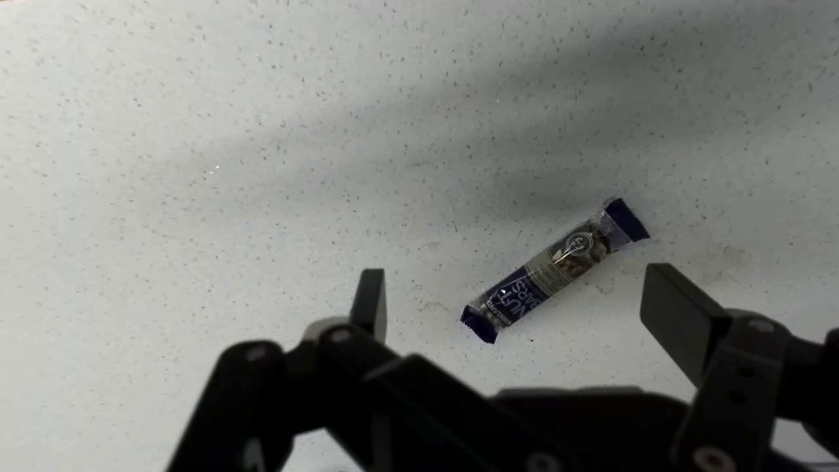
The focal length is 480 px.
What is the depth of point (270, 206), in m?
0.370
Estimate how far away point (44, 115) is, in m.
0.339
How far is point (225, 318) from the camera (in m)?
0.423
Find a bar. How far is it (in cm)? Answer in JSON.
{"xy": [548, 275], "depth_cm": 37.9}
